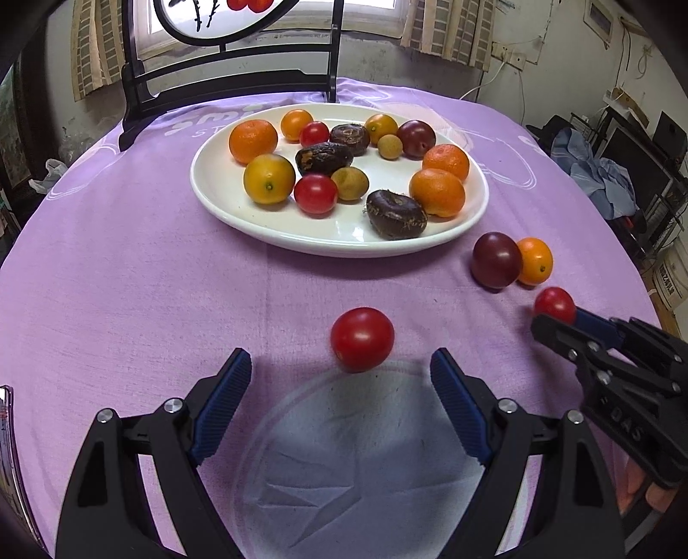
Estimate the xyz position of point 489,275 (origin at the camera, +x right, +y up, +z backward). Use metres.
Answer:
(0.098, 0.005, -0.153)

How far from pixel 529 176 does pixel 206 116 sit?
0.475 m

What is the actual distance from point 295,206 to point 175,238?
9.5 centimetres

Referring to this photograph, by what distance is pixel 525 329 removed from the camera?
151 millimetres

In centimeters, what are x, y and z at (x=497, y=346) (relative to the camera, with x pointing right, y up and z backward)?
(10.0, -4.0, -14.3)

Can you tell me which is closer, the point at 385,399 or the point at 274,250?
the point at 385,399

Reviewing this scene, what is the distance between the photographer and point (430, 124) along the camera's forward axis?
317 millimetres

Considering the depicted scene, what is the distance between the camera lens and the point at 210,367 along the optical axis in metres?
0.122

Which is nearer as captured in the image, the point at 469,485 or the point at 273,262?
the point at 469,485

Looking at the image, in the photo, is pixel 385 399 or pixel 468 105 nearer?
pixel 385 399

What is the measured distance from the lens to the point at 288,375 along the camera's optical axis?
0.126 m

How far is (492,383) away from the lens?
0.128 m

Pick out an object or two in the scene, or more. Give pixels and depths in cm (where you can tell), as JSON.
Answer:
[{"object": "orange kumquat", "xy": [535, 261], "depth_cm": 15.4}, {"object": "dark purple tomato", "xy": [495, 259], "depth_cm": 14.7}, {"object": "loose red cherry tomato", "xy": [362, 338], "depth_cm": 11.7}, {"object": "round painted screen", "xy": [223, 16]}, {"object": "white plate", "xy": [344, 247], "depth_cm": 13.0}]

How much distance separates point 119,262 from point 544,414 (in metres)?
0.319

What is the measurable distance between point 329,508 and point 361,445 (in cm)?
3.6

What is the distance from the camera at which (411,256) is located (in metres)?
0.178

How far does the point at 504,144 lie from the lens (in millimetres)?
322

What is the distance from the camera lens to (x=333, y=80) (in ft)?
0.975
